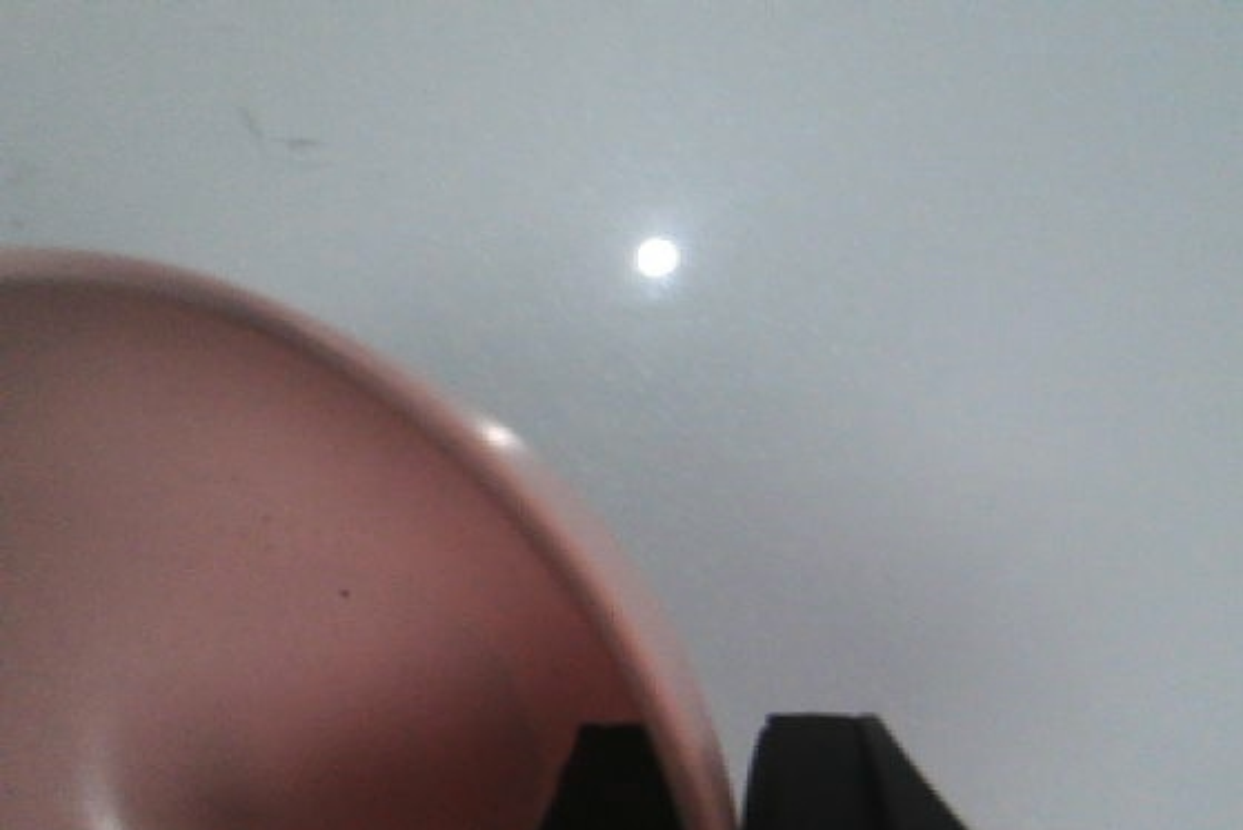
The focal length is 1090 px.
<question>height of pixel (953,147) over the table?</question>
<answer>0.000 m</answer>
